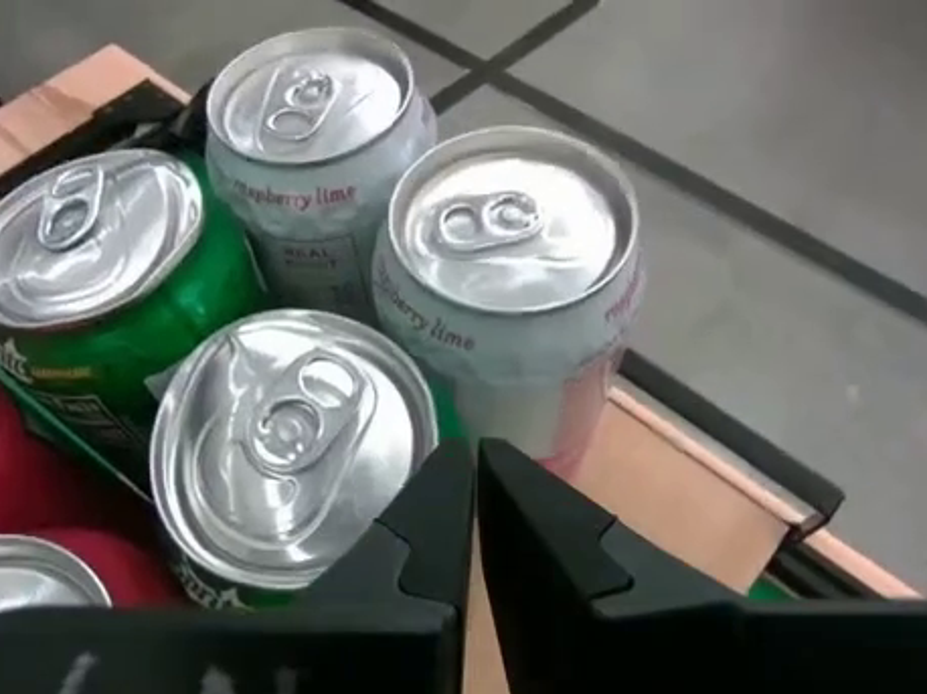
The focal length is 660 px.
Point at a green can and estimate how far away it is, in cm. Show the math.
Position in the image: (108, 266)
Edge pixels: (33, 393), (207, 193)
Size in pixels = sqrt((207 - 33)**2 + (393 - 193)**2) = 265 px
Real size ~ 5.9 cm
Distance from the camera = focal length * real size / size in pixels = 660 * 5.9 / 265 = 14.7 cm
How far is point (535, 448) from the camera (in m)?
0.173
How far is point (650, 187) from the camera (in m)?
1.577
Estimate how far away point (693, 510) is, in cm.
23.0
